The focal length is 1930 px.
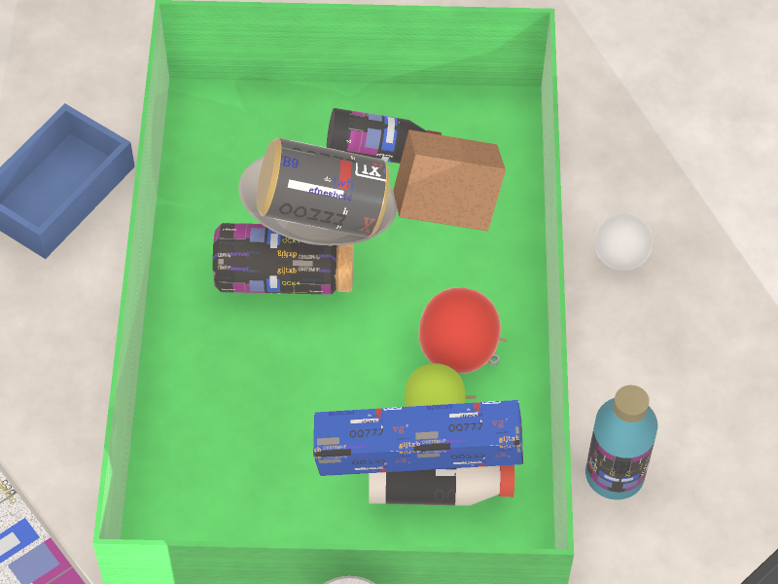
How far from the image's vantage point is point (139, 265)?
1.821 metres

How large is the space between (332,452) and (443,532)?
135 millimetres

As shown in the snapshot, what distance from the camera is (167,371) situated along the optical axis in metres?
1.830

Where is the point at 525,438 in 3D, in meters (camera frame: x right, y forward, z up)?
(0.127, 1.794, -0.136)

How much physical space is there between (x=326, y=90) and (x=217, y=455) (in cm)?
44.3

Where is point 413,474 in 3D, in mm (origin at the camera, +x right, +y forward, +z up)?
(22, 1720, -163)

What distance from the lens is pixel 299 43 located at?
1.975 metres

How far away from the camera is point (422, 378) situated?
69.34 inches

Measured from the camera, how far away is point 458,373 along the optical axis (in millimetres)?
1804

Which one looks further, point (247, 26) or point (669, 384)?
point (247, 26)

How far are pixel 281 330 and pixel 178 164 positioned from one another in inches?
8.95

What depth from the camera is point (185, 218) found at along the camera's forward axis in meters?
1.927

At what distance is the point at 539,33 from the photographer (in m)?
1.955

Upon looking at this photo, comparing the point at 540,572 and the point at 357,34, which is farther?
the point at 357,34

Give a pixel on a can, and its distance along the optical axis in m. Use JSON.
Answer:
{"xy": [323, 188], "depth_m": 1.753}

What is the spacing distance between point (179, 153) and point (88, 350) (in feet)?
0.810

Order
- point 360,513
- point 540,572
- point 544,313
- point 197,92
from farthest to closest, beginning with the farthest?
point 197,92 → point 544,313 → point 360,513 → point 540,572

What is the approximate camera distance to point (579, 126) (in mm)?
2000
